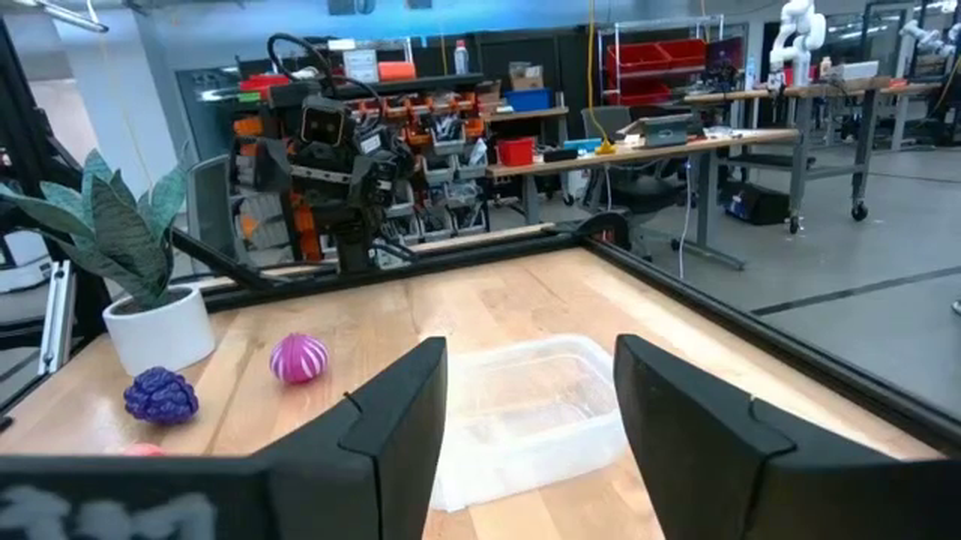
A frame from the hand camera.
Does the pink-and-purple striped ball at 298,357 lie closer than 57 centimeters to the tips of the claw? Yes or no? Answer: yes
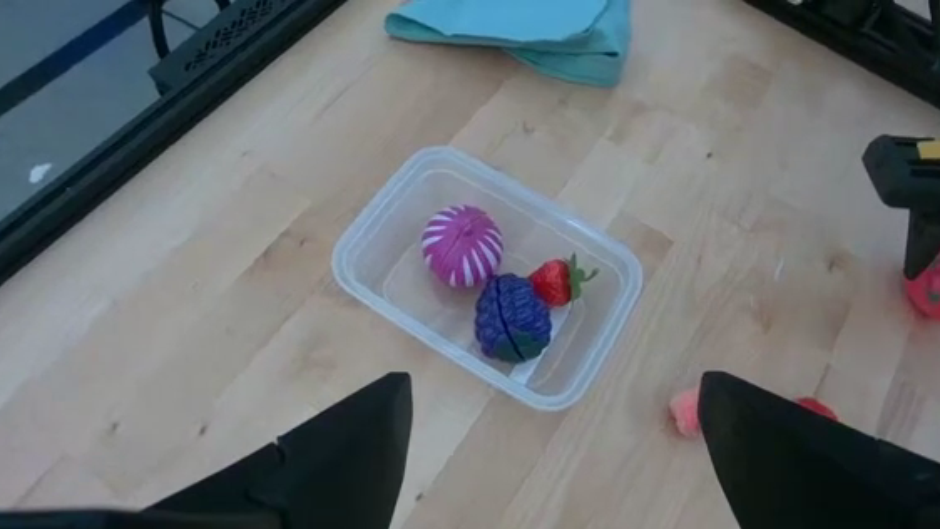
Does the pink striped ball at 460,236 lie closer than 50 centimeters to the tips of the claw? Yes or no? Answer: yes
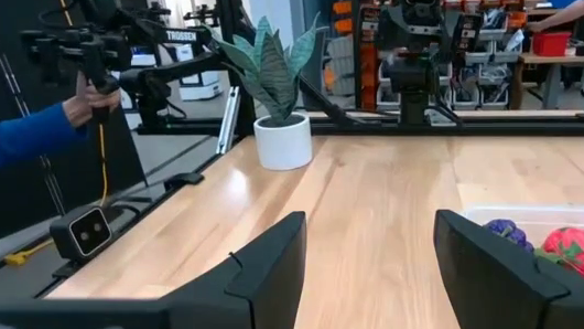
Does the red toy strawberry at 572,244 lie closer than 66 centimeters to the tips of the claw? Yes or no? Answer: yes
